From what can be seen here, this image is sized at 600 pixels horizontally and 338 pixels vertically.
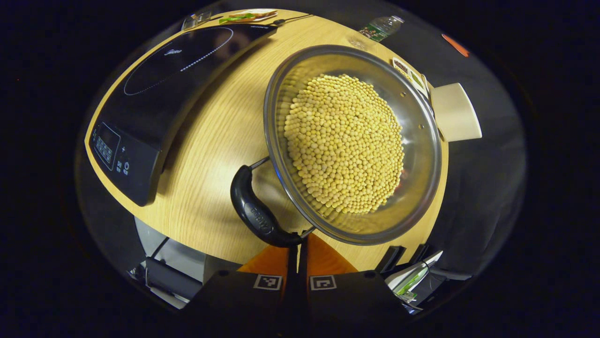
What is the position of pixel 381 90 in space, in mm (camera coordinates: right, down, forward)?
(151, -169, 207)

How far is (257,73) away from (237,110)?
0.252 ft

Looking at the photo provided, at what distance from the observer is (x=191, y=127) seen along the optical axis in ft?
0.475

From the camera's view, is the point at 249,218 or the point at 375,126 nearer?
the point at 249,218

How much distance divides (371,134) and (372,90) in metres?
0.101

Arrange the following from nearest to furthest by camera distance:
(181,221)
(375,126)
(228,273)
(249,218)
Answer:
(228,273) < (249,218) < (181,221) < (375,126)

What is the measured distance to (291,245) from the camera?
0.338 feet

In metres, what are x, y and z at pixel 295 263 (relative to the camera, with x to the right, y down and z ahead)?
(-0.003, 0.073, 0.084)

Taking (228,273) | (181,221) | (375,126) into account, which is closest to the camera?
(228,273)

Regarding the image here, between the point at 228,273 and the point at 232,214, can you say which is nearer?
the point at 228,273

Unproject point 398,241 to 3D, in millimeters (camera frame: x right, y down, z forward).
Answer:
(225, 182, 246)

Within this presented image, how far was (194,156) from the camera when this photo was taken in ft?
0.488

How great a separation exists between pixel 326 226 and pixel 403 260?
0.386 metres

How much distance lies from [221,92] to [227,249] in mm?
244

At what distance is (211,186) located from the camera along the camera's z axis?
0.512ft

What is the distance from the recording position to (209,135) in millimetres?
154

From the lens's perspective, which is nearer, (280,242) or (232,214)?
(280,242)

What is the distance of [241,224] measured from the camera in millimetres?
167

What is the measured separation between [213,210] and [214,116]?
0.442ft

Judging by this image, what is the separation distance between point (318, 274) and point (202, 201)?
0.518ft

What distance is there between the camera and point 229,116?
0.529ft

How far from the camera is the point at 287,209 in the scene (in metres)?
0.181

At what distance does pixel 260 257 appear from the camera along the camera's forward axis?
8.8 cm
